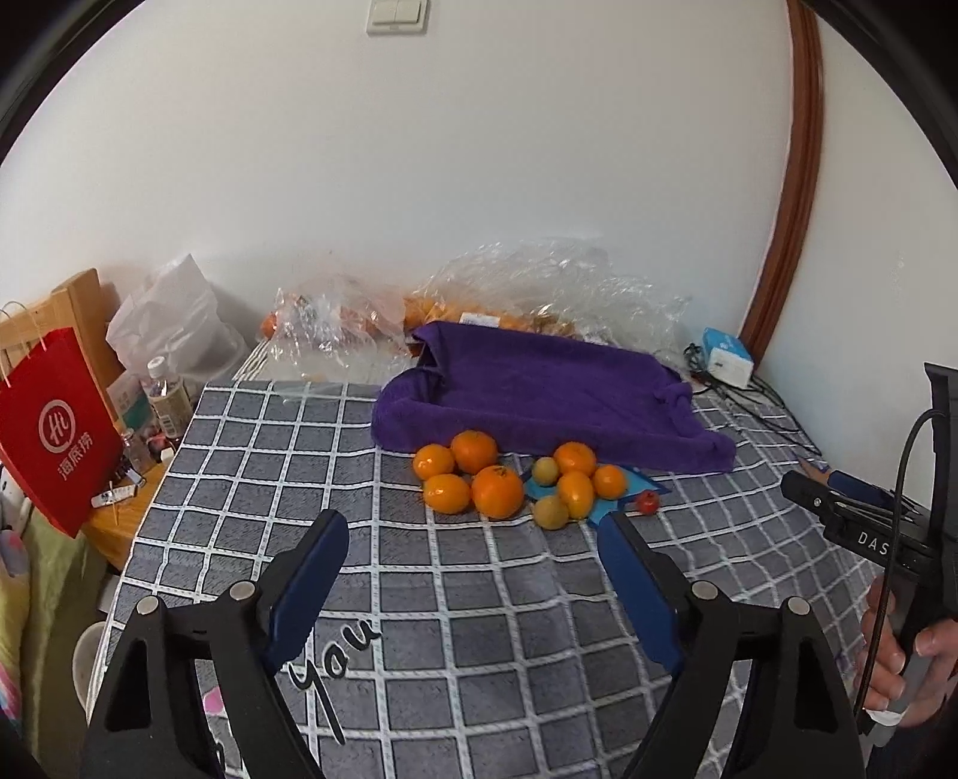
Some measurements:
(1) Using the wrist camera's axes, express the position of the orange @ [497, 491] relative to the grey checked cloth @ [507, 664] as left/right, up/down and forward/back distances.
Solution: Left: 0.1 inches, up: 3.7 inches and forward: 3.5 inches.
(2) Is the bottle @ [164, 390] a place that the grey checked cloth @ [507, 664] reaches by moving closer to the camera or farther from the camera?
Solution: Farther.
(3) I'm trying to figure out the layout here. Is the orange @ [497, 491] on the left or the right of the bottle in the photo?
Solution: Right.
(4) Given a 0.9 inches finger opening, is the orange @ [497, 491] too wide? (Y/N)
Solution: Y.
(5) To get the grey checked cloth @ [507, 664] to the bottle, which way does it have to go in the frame: down or up?
Solution: Up.
